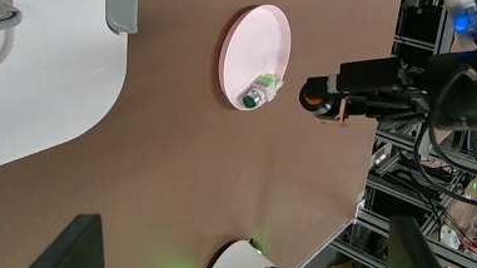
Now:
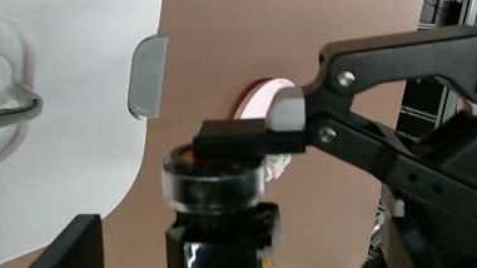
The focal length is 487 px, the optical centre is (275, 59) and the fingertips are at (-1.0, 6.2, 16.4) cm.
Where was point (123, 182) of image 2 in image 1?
[109, 93]
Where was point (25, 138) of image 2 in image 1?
[11, 50]
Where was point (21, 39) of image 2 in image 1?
out of view
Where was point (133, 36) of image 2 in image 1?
out of view
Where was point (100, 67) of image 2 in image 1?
out of view
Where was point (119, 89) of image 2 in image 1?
[96, 5]
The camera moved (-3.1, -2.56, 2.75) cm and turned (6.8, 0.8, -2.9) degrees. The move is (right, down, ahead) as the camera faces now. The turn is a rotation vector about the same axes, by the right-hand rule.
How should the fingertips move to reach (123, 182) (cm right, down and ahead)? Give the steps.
In image 1: (109, 93)
Lens distortion: small
Without the rotation = (109, 93) rotated by (-6.8, -0.8, 2.9) degrees = (96, 143)
Disparity in y = 143 − 182 = -39 px
Pixels from centre = 143 − 59 = 84 px
Depth = (focal length × move down − pixels from centre × move ahead) ÷ disparity = (487 × (-2.56) − 84 × 2.75) ÷ (-39) = (-1246.72 − 231) ÷ (-39) = -1477.72 ÷ (-39) = 37.9 cm
Right of the camera = (x − centre x) × depth ÷ focal length = (123 − 275) × 37.9 ÷ 487 = -11.8 cm
Down from the camera = (y − centre y) × depth ÷ focal length = (182 − 59) × 37.9 ÷ 487 = 9.6 cm
Offset = (right, down, depth) − fingertips = (-11.8, 9.6, 37.9) − (-1.0, 6.2, 16.4) = (-10.8, 3.4, 21.5) cm
Would the fingertips close on that exact spot? no
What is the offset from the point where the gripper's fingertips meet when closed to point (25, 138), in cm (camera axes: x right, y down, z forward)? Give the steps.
In image 1: (11, 50)
Lens distortion: small
Without the rotation = (11, 50) rotated by (-6.8, -0.8, 2.9) degrees = (1, 94)
Disparity in y = 94 − 138 = -44 px
Pixels from centre = 94 − 59 = 35 px
Depth = (focal length × move down − pixels from centre × move ahead) ÷ disparity = (487 × (-2.56) − 35 × 2.75) ÷ (-44) = (-1246.72 − 96.25) ÷ (-44) = -1342.97 ÷ (-44) = 30.5 cm
Right of the camera = (x − centre x) × depth ÷ focal length = (25 − 275) × 30.5 ÷ 487 = -15.7 cm
Down from the camera = (y − centre y) × depth ÷ focal length = (138 − 59) × 30.5 ÷ 487 = 4.9 cm
Offset = (right, down, depth) − fingertips = (-15.7, 4.9, 30.5) − (-1.0, 6.2, 16.4) = (-14.7, -1.3, 14.1) cm
Would the fingertips close on that exact spot? no
